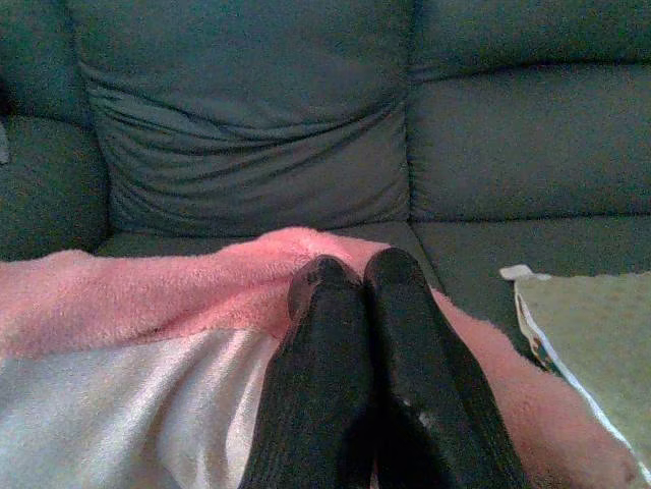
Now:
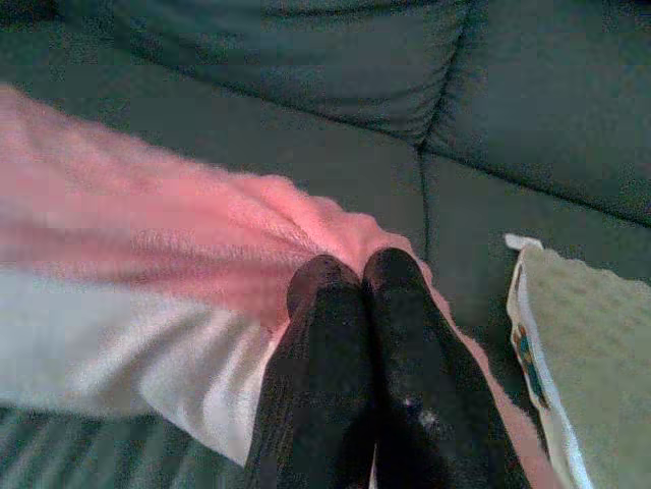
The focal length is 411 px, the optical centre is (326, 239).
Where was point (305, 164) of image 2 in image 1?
hidden
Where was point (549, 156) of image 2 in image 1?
[505, 194]
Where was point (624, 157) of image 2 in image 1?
[557, 176]
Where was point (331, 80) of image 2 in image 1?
[330, 202]
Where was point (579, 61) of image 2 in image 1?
[497, 125]
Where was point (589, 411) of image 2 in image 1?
[596, 381]
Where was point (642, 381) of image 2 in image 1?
[621, 348]
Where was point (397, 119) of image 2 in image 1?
[386, 209]
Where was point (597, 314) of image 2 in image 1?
[579, 312]
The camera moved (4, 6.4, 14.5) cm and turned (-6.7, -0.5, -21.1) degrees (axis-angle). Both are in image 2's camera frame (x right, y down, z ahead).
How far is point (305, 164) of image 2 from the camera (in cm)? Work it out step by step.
In image 1: hidden, so can't triangulate
Depth ≈ 41.0 cm
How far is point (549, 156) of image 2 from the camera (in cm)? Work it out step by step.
In image 1: (505, 194)
Lens distortion: small
Without the rotation = (505, 194) rotated by (6.7, 0.5, 21.1) degrees = (524, 215)
Disparity in y = 215 − 156 = 59 px
Pixels from centre = 215 − 239 = -24 px
Depth = (focal length × move down − pixels from centre × move ahead) ÷ disparity = (411 × 6.4 − (-24) × 14.5) ÷ 59 = (2630.4 − (-348)) ÷ 59 = 2978.4 ÷ 59 = 50.5 cm
